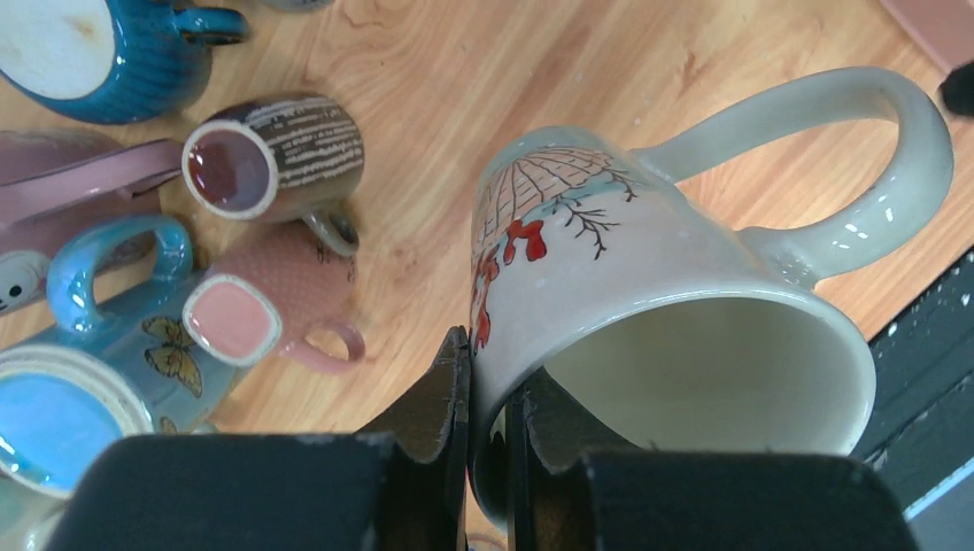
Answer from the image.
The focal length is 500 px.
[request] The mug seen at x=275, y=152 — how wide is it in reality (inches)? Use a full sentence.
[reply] For the mug seen at x=275, y=152, the width is 3.4 inches.
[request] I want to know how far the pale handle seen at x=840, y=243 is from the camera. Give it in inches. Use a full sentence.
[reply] The depth of the pale handle seen at x=840, y=243 is 4.0 inches.
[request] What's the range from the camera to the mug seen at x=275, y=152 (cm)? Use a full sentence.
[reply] Seen from the camera, the mug seen at x=275, y=152 lies at a depth of 20.6 centimetres.
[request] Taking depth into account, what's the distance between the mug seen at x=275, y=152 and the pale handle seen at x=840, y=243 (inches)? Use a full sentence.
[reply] A straight line from the mug seen at x=275, y=152 to the pale handle seen at x=840, y=243 would be 7.9 inches long.
